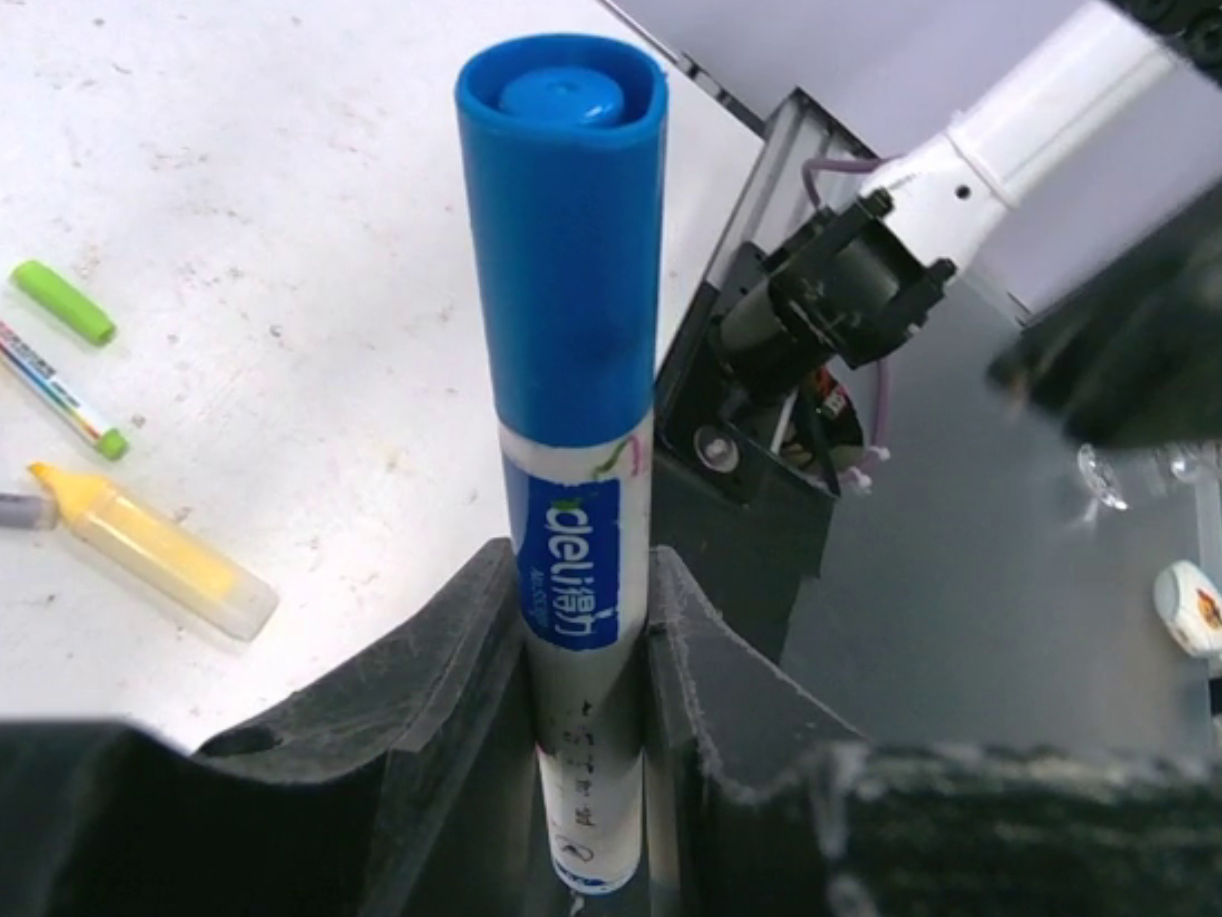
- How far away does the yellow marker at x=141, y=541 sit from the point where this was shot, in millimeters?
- roughly 367 millimeters
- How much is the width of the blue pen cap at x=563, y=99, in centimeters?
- roughly 1.4 centimeters
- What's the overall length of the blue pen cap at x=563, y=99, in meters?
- roughly 0.032 meters
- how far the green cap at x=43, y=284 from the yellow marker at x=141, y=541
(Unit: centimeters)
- roughly 11.9 centimeters
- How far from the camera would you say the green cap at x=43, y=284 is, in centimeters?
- roughly 39.2 centimeters
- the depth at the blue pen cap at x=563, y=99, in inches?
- roughly 2.7 inches
